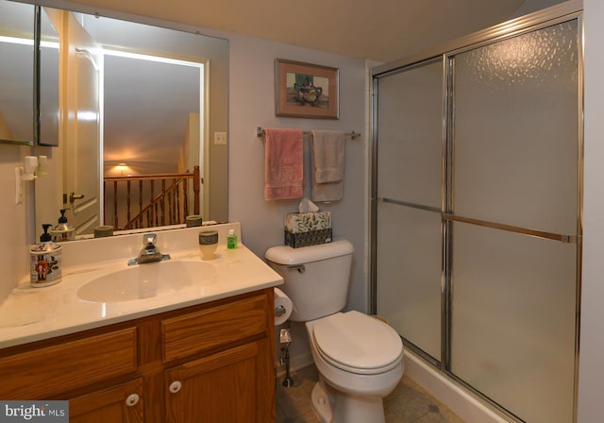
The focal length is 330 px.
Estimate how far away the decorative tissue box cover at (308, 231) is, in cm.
180.3
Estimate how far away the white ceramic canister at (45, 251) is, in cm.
110.4
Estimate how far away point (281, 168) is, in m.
1.735
